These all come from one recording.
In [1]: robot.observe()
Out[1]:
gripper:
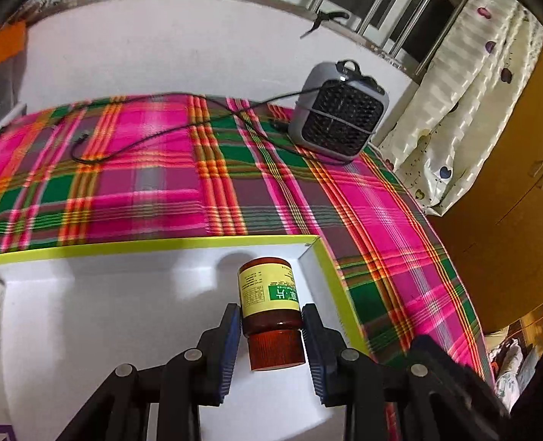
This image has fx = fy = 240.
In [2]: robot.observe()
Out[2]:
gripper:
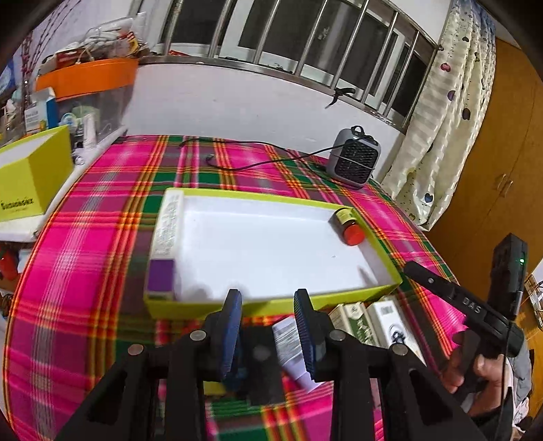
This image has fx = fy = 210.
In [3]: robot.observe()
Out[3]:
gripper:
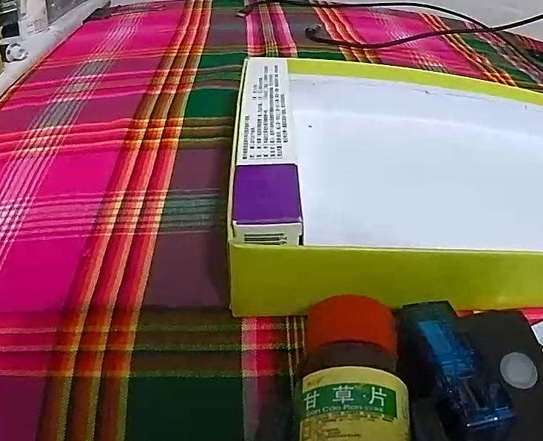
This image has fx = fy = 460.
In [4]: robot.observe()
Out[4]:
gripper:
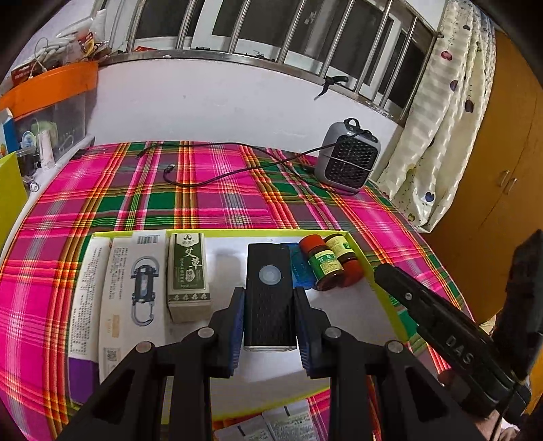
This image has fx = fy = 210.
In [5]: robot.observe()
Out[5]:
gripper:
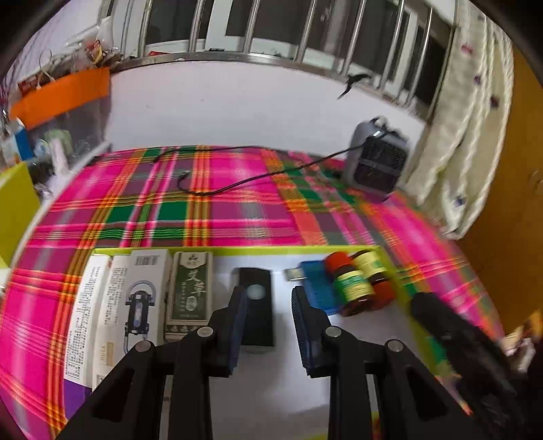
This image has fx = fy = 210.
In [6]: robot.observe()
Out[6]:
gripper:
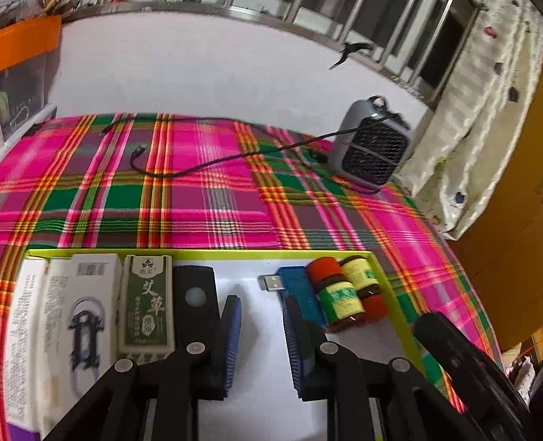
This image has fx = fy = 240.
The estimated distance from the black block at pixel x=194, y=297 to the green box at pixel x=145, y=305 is 3.1 centimetres.
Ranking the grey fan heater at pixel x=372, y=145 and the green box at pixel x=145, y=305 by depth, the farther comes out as the grey fan heater.
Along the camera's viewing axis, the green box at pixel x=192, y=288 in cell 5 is 13.2 centimetres out.
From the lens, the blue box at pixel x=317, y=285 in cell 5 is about 17.6 centimetres away.
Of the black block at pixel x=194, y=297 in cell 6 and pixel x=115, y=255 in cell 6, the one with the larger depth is the black block at pixel x=194, y=297 in cell 6.
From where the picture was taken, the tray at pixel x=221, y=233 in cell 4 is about 19.0 centimetres away.
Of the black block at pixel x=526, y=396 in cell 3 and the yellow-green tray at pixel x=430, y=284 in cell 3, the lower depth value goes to the black block.
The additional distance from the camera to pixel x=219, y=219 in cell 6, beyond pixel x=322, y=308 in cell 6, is 5.8 centimetres.
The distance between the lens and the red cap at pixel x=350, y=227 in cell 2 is 29.3 centimetres.
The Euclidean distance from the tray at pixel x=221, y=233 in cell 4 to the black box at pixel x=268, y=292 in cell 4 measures 9.5 centimetres.
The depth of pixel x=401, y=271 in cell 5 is 23.0 centimetres.
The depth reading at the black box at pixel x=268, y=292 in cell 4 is 11.4 centimetres.
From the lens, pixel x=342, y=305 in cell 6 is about 15.5 centimetres away.
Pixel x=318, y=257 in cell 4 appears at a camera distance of 20.3 centimetres.
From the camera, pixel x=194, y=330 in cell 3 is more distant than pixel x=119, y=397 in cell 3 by 2.0 centimetres.
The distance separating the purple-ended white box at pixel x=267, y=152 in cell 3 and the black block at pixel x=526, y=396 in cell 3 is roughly 11.9 centimetres.
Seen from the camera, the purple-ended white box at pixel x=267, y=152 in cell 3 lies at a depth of 16.4 centimetres.
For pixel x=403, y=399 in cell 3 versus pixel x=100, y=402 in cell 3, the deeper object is pixel x=100, y=402 in cell 3.
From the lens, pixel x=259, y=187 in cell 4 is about 32.7 centimetres away.
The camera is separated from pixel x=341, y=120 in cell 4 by 58.3 centimetres.
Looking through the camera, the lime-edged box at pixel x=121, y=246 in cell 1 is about 11.7 centimetres away.
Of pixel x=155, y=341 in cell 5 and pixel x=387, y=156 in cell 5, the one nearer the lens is pixel x=155, y=341 in cell 5.
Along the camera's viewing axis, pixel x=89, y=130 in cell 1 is 21.8 centimetres out.
